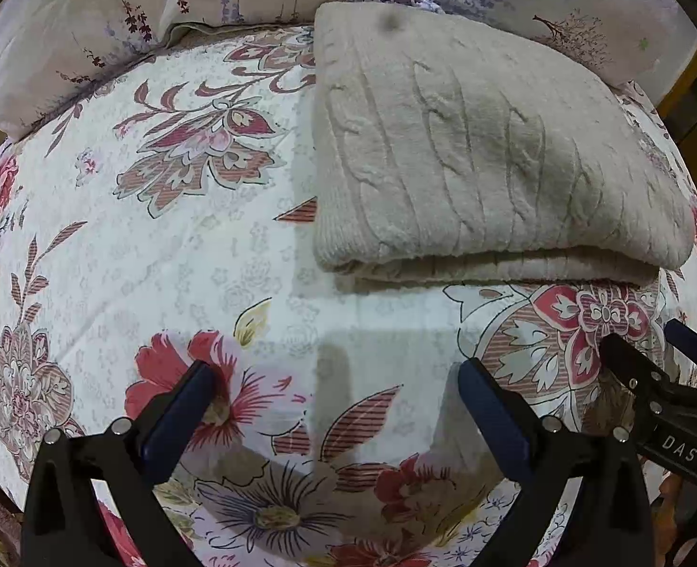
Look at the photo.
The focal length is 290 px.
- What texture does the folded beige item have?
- Cable-knit
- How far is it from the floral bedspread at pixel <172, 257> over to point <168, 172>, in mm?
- about 47 mm
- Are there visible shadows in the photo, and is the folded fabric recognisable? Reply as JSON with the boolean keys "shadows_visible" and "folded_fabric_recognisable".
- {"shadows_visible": true, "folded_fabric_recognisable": true}
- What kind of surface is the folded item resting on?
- A fabric-covered, bed-like surface
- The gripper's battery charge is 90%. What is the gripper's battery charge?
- 90%
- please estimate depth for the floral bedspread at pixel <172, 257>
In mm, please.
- about 100 mm
